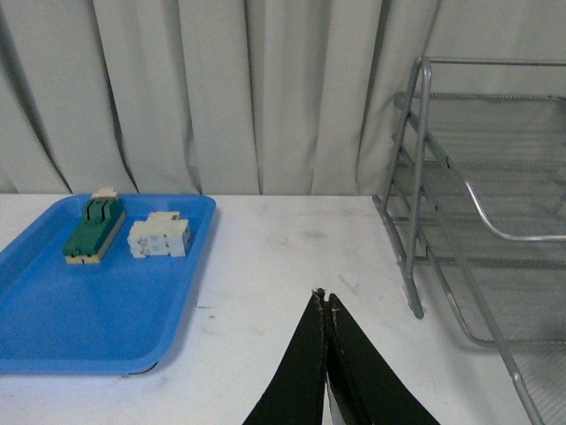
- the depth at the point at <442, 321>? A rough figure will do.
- 17 inches
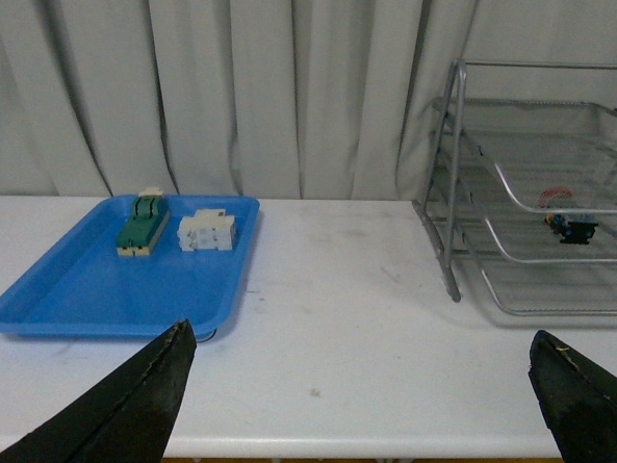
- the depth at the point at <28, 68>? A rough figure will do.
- 25 inches
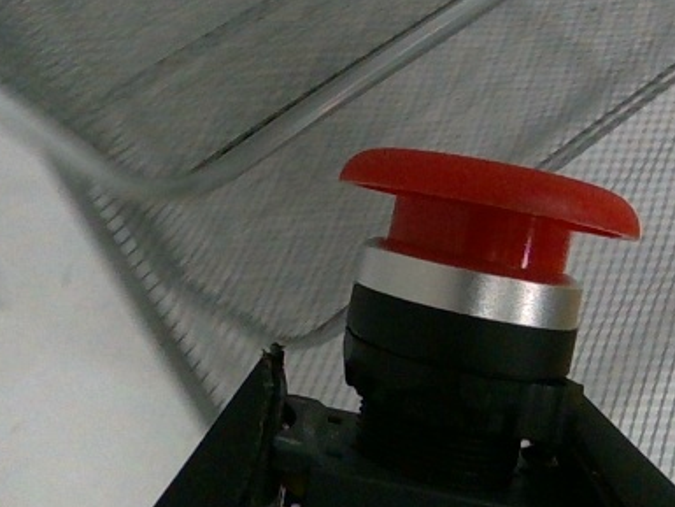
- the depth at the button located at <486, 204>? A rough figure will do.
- 3 inches
